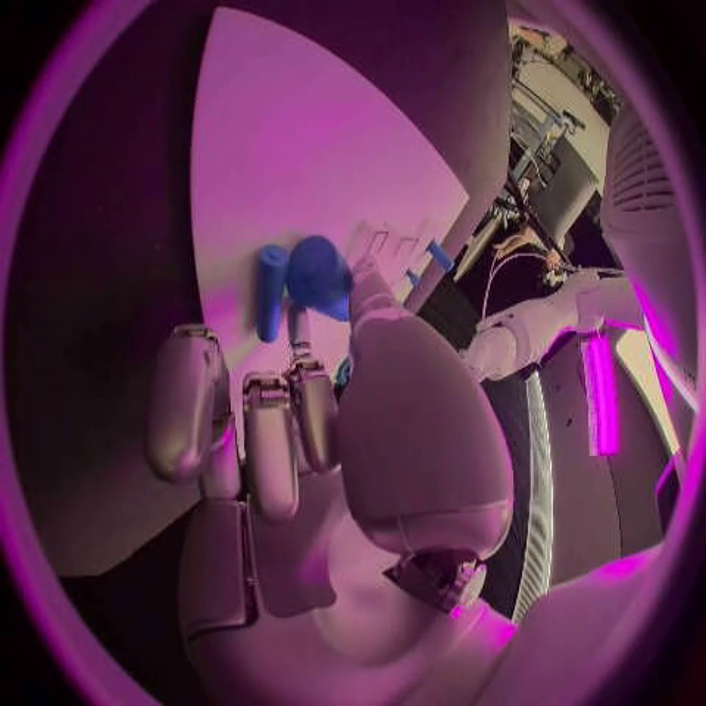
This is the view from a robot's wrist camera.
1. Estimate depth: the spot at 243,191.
~60 mm.
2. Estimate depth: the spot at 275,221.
~81 mm.
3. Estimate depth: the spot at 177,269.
~61 mm.
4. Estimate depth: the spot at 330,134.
~66 mm.
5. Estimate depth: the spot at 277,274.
~85 mm.
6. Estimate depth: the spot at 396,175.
~112 mm.
